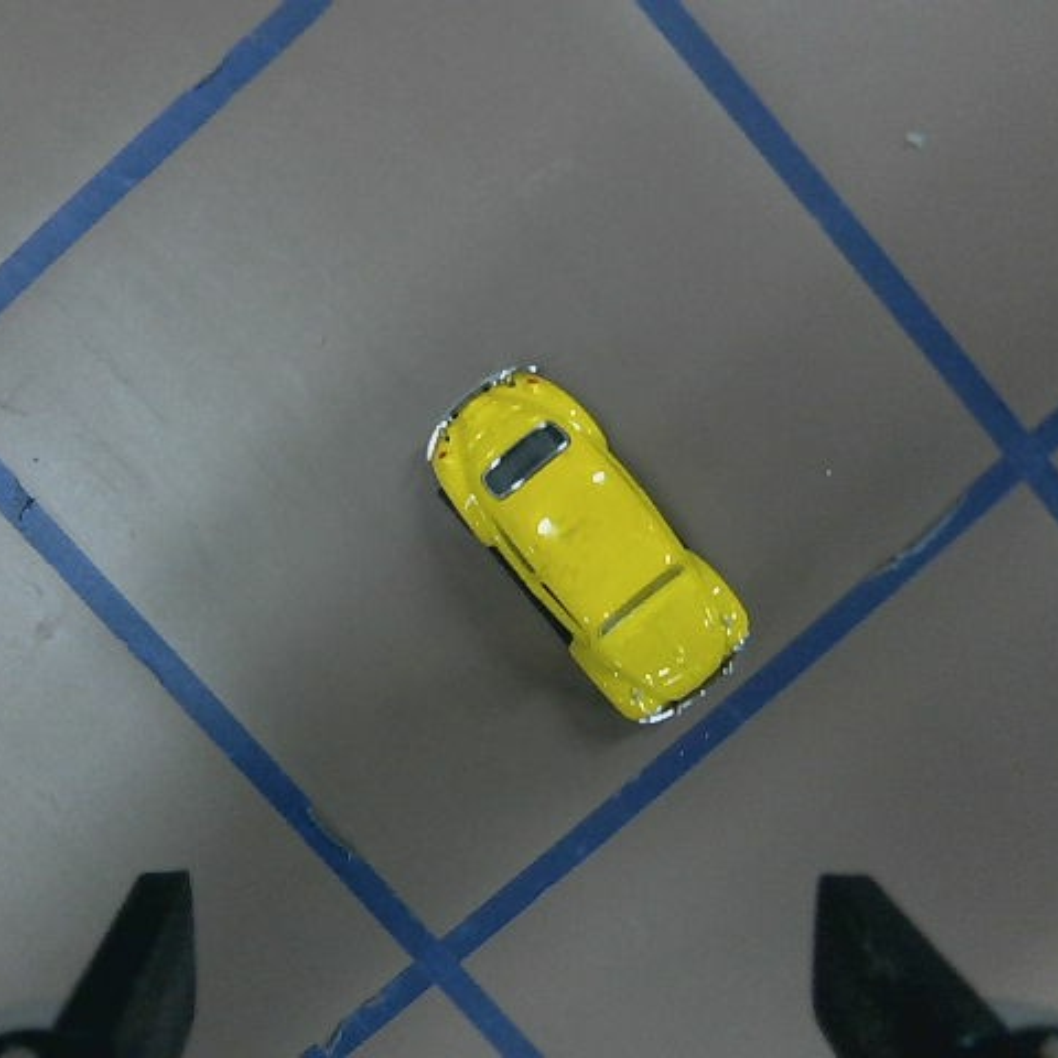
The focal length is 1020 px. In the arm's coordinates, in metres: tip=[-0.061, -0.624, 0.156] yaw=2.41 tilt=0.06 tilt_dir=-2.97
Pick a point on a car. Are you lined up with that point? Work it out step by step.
Car: at (653, 622)
Spot straight below the gripper: (441, 686)
Error right in the picture ≈ 0.058 m
Error up in the picture ≈ 0.024 m
Picture right, in the arm's axes = (cos(yaw), sin(yaw)) = (cos(2.41), sin(2.41)) = (-0.744, 0.668)
Picture up, in the arm's axes = (-sin(yaw), cos(yaw)) = (-0.668, -0.744)
Move = error right · picture right + error up · picture up = 0.058 · (-0.744, 0.668) + 0.024 · (-0.668, -0.744) = (-0.059, 0.021) m
New position = tip + move = (-0.061, -0.624) + (-0.059, 0.021) = (-0.120, -0.603) m
Distance to move = √((-0.059)² + 0.021²) = 0.063 m
Lined up (within 0.02 m)? 0.063 ≥ 0.02, so no
